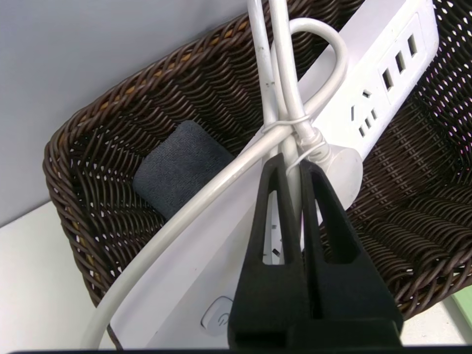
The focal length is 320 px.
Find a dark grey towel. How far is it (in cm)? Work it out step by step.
Position in the image: (182, 164)
Edges: (145, 200), (211, 137)
Size in the image = √((211 - 145)² + (200 - 137)²) = 91 px
True size ≈ 6.5 cm
Depth = focal length × true size / size in the image = 320 × 6.5 / 91 = 22.9 cm
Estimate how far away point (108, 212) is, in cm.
21.5
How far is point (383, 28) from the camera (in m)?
0.19
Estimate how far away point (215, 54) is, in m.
0.20
